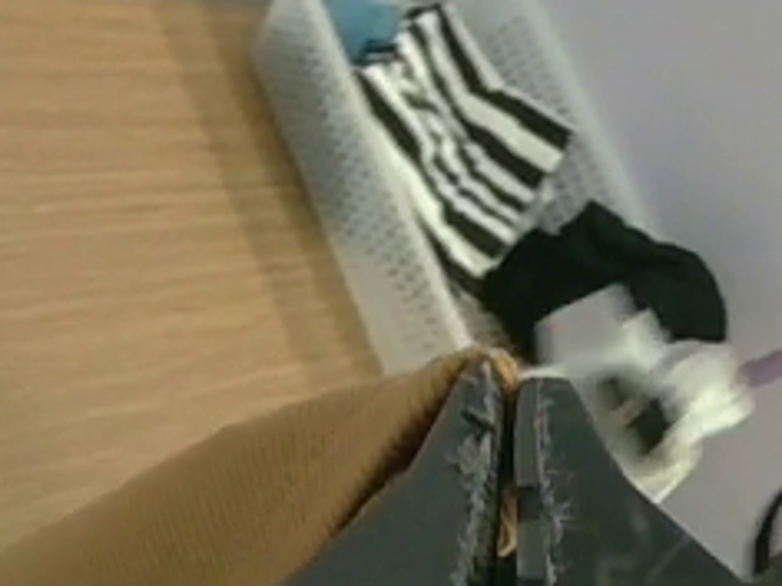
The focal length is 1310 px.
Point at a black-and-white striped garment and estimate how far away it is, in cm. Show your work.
Position in the image: (472, 144)
Endpoints: (366, 63), (530, 223)
Size in the image = √((530 − 366)² + (223 − 63)²) = 229 px
Physical size ≈ 17.1 cm
Distance from the camera = focal length × physical size / size in the image = 1310 × 17.1 / 229 = 97.8 cm
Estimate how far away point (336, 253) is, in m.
0.879
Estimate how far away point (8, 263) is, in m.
0.702
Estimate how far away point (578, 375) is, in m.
0.374
